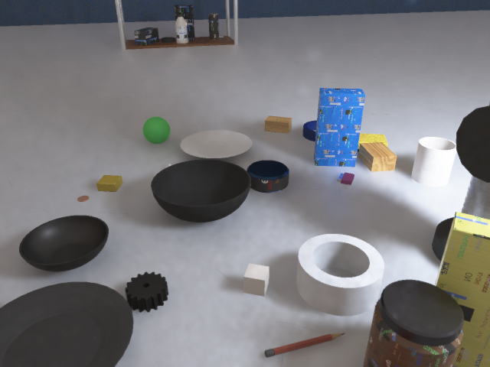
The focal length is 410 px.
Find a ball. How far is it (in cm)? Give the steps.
Pixel: (156, 130)
Endpoints: (150, 118), (162, 142)
Apparent span = √((162 - 150)² + (142 - 118)²) = 27 px
Actual span ≈ 6.5 cm
Distance = focal length × actual span / apparent span = 410 × 6.5 / 27 = 98.7 cm
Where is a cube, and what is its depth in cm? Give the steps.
Pixel: (256, 279)
Endpoints: (254, 294), (258, 265)
Apparent span = √((258 - 254)² + (294 - 265)²) = 29 px
Actual span ≈ 3.9 cm
Distance = focal length × actual span / apparent span = 410 × 3.9 / 29 = 55.1 cm
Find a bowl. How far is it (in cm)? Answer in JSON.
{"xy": [201, 189], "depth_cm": 79.0}
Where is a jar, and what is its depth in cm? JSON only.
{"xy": [414, 327], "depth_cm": 36.9}
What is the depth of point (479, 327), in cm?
42.3
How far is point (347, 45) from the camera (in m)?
2.175
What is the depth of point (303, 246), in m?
0.573
